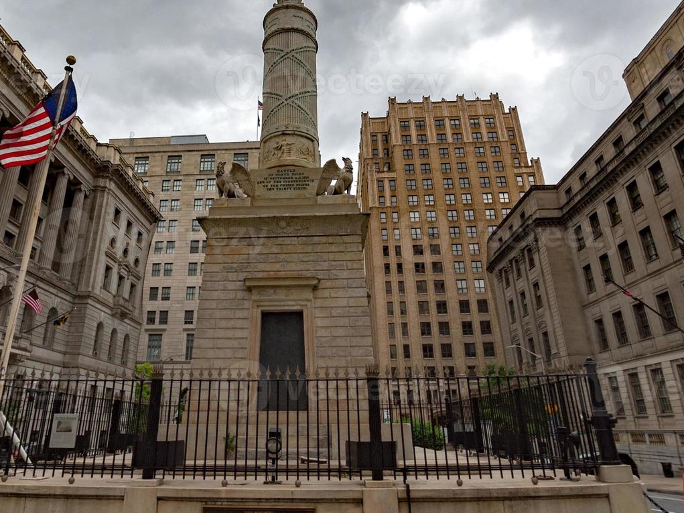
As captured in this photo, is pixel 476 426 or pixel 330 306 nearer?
pixel 476 426

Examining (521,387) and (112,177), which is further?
(112,177)

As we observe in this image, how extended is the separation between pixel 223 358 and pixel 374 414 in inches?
289

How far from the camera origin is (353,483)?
7.16 m

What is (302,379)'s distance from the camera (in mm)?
8229

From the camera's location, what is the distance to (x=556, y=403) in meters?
8.35

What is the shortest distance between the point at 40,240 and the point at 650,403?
5255cm

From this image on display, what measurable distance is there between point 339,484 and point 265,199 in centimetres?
1074

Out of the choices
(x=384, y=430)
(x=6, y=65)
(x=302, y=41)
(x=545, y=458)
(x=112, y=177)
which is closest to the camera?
(x=545, y=458)

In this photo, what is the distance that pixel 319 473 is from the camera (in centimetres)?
771

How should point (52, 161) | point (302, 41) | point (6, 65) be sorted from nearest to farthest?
point (302, 41) < point (6, 65) < point (52, 161)

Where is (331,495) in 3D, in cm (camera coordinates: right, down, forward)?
(-18, 330, 654)

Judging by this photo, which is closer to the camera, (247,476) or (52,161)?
(247,476)

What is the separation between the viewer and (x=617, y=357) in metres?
41.6

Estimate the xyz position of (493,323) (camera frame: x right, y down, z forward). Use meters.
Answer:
(24.10, 10.94, 80.15)

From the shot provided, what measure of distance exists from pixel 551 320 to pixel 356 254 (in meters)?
38.8

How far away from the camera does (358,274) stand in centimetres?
1447

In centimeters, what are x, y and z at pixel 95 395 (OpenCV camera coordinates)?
(-522, 293, 942)

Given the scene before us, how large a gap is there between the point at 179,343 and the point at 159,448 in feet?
204

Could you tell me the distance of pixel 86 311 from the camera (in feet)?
145

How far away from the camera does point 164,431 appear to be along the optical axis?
12.3 m

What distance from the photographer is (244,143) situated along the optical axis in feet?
258

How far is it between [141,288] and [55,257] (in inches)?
566
